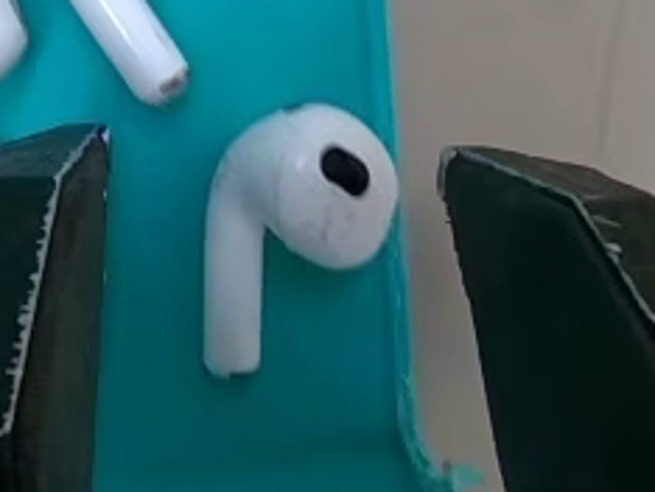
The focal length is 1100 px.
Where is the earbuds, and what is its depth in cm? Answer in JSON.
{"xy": [278, 216], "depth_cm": 11.1}
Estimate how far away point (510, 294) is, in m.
0.094
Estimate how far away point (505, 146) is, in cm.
11.3
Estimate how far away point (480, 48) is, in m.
0.111
